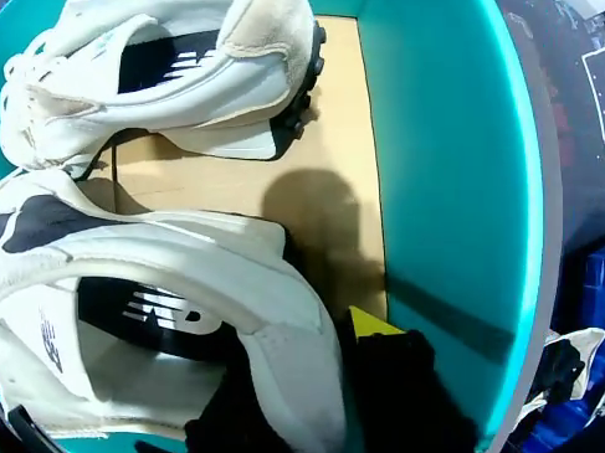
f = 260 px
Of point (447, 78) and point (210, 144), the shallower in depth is point (447, 78).
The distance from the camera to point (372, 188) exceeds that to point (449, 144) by 4 inches.
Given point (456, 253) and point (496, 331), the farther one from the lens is point (456, 253).
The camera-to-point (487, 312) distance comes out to 3 inches.
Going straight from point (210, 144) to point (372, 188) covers 5 inches.
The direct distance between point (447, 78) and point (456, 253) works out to 3 inches.
